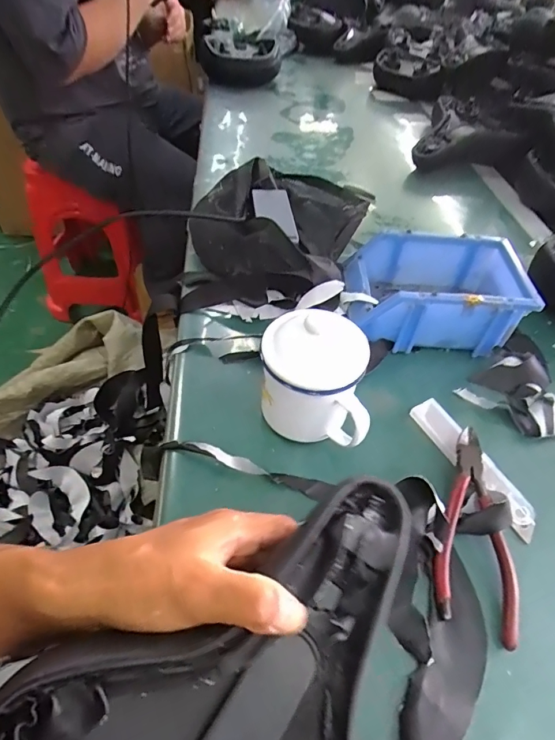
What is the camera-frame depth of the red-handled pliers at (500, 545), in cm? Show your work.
Edge pixels: (464, 429), (514, 650)
Actual size parallel to the image plane ≈ 17.4 cm
Apparent size = √((514 - 464)² + (650 - 429)²) = 227 px
Focal length ≈ 440 px
Distance from the camera = focal length × actual size / apparent size = 440 × 17.4 / 227 = 33.7 cm
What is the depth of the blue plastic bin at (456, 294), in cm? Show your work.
Edge pixels: (346, 289), (541, 298)
Actual size parallel to the image plane ≈ 21.4 cm
Apparent size = √((541 - 346)² + (298 - 289)²) = 195 px
Distance from the camera = focal length × actual size / apparent size = 440 × 21.4 / 195 = 48.3 cm
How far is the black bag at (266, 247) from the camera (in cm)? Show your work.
Edge pixels: (188, 224), (361, 222)
Actual size parallel to the image plane ≈ 22.2 cm
Apparent size = √((361 - 188)² + (224 - 222)²) = 173 px
Distance from the camera = focal length × actual size / apparent size = 440 × 22.2 / 173 = 56.5 cm
